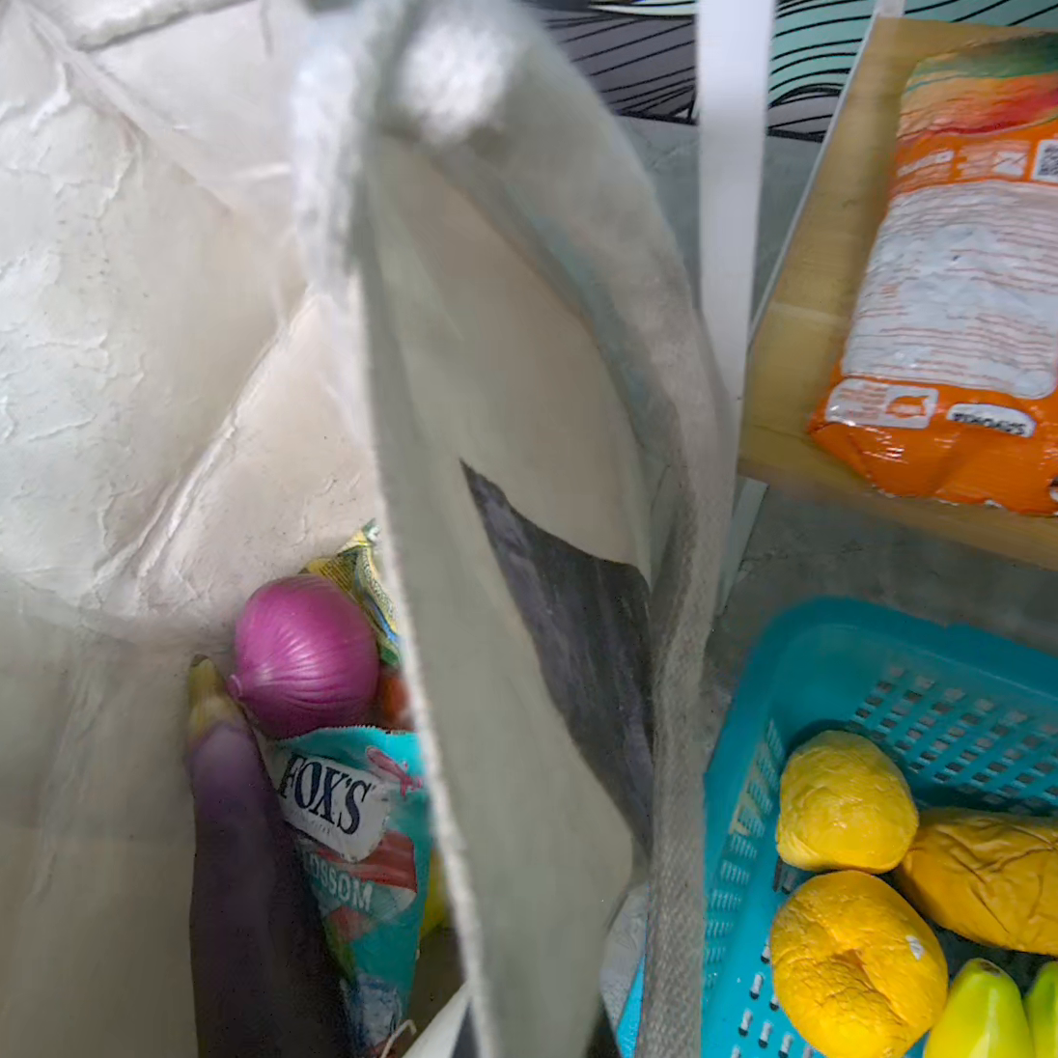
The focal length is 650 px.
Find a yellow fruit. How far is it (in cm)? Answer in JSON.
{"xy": [856, 955], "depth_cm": 25.0}
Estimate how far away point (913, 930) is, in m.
0.246
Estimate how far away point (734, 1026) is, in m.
0.294
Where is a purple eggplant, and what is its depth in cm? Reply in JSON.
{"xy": [264, 975], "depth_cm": 23.1}
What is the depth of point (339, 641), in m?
0.288
